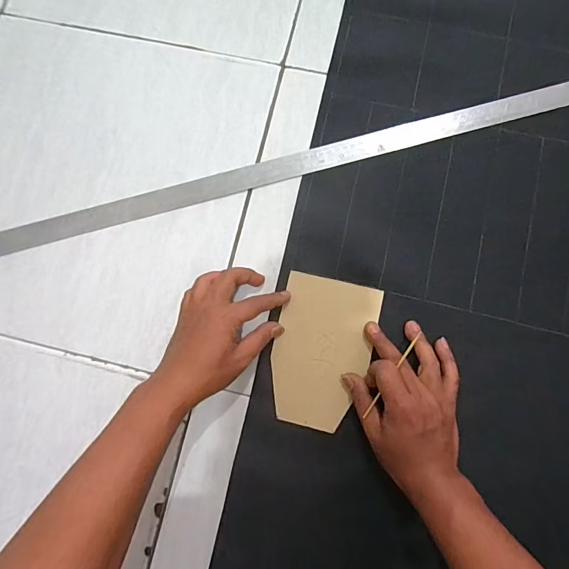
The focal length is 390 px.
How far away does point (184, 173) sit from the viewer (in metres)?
0.47

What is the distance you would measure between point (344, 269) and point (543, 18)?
40.7 centimetres

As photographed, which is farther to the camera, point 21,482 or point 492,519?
point 21,482

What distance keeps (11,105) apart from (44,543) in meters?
0.49

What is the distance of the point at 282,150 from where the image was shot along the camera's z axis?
0.46 metres

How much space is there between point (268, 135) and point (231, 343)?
0.25m

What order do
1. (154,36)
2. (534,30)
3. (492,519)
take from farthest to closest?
1. (154,36)
2. (534,30)
3. (492,519)

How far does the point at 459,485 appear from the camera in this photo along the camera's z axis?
36.4cm

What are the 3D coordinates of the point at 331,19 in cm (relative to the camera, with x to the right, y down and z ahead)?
(6.2, -34.5, 45.1)

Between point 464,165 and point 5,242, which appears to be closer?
point 464,165

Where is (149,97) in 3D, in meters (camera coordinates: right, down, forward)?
(-0.172, -0.244, 0.481)

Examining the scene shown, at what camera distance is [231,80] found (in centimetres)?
46.8

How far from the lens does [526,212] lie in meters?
0.41

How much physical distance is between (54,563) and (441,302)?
383 millimetres

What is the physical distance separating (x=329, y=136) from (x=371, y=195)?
0.09 metres

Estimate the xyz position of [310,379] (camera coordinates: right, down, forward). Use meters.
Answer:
(0.031, 0.099, 0.439)

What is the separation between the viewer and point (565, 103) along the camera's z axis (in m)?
0.41

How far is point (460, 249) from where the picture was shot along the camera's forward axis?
0.42 meters

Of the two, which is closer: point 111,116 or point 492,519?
point 492,519

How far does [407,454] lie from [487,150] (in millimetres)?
346

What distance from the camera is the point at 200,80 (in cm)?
47.1

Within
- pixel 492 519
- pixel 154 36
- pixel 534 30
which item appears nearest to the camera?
pixel 492 519

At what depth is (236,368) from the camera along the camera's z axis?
1.338 feet
